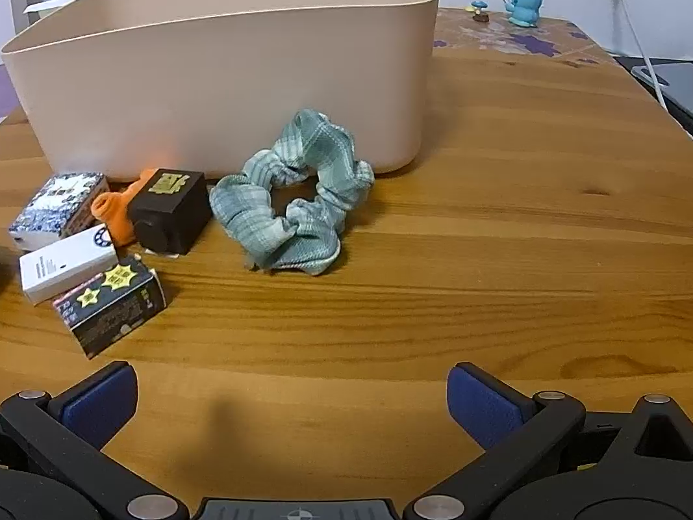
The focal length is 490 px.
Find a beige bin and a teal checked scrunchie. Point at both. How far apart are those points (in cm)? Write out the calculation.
Beige bin: pixel (184, 69), depth: about 25.7 cm
Teal checked scrunchie: pixel (300, 239), depth: about 24.7 cm
Offset in the image plane: about 11.8 cm
Depth offset = 25.7 - 24.7 = 1.0 cm
Distance = sqrt(offset in the image plane^2 + depth offset^2) = sqrt(11.8^2 + 1.0^2) = 11.8 cm
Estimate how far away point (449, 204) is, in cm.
29.2
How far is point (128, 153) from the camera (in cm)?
30.5
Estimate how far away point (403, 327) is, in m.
0.226
